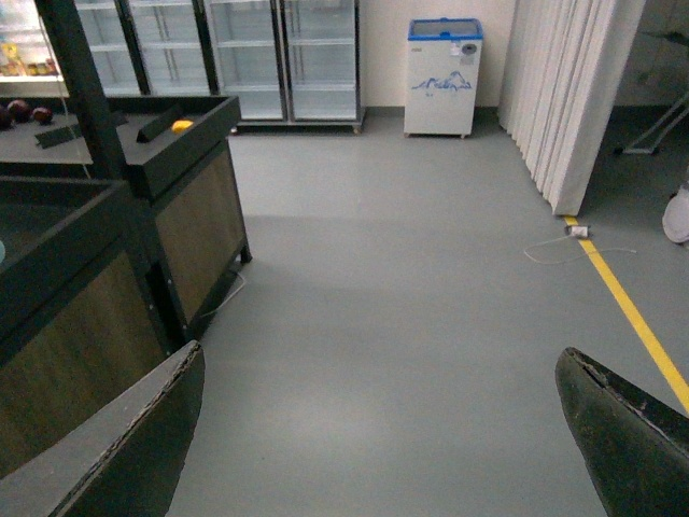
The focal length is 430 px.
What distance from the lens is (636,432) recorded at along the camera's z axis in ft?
0.247

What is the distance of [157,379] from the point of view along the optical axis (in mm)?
83

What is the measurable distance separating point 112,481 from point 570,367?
92 millimetres

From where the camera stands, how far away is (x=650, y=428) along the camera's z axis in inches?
2.86

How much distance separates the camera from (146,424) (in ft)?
0.244

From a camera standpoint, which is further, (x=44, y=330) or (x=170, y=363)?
(x=44, y=330)

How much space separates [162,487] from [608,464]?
8.7cm

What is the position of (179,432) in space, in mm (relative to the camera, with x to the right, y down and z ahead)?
(-33, 34, 86)

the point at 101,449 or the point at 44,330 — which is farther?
the point at 44,330

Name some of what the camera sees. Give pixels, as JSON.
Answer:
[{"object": "back wall", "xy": [383, 44]}, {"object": "chest freezer", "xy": [441, 77]}, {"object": "dark produce stand", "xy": [198, 205]}]

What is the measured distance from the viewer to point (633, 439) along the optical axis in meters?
0.076

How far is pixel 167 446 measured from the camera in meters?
0.082

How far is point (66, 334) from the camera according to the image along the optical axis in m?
0.813

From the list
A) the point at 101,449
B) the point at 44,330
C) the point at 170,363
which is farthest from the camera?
the point at 44,330

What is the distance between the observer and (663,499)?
7.1 cm

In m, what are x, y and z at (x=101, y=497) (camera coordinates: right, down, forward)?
(-0.037, 0.036, 0.065)
